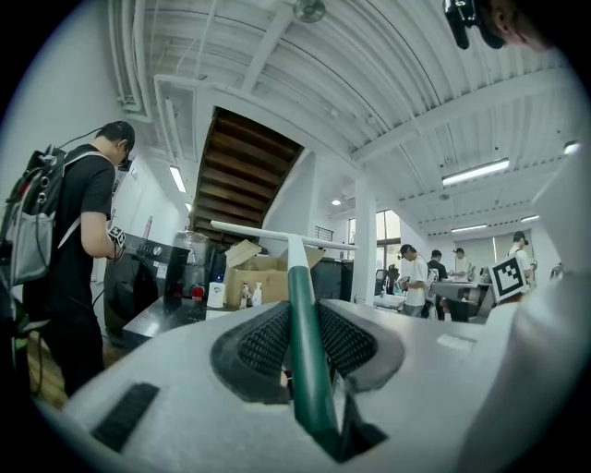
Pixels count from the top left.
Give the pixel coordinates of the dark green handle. (303, 323)
